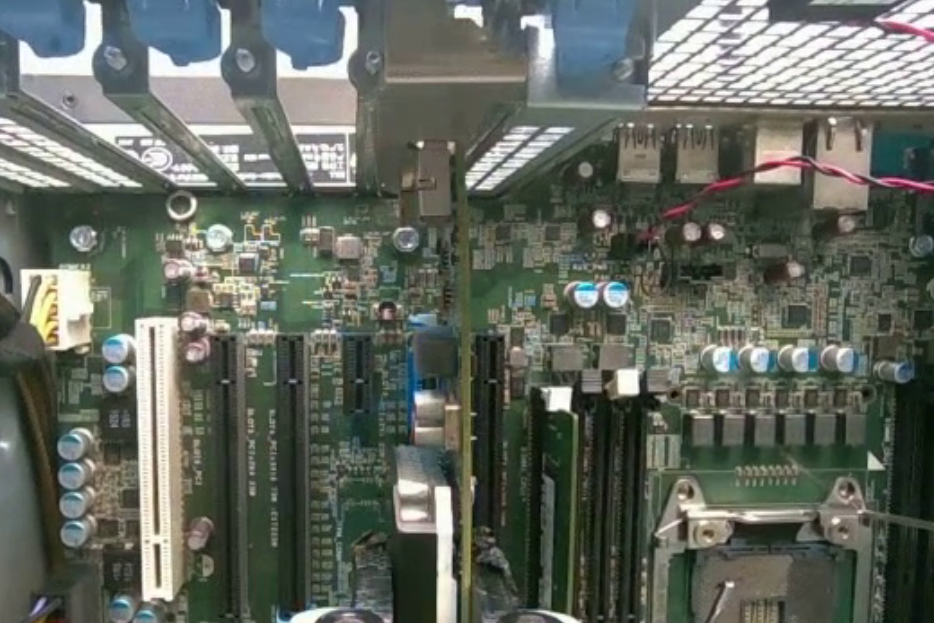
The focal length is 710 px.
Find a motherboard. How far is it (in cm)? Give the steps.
Pixel: (687, 376)
Endpoints: (59, 389), (892, 432)
Apparent size = √((892 - 59)² + (432 - 389)²) = 834 px
Real size ≈ 27.3 cm
Distance from the camera = focal length × real size / apparent size = 710 × 27.3 / 834 = 23.2 cm
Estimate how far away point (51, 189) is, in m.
0.206
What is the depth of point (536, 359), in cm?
22.8
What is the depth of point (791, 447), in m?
0.234
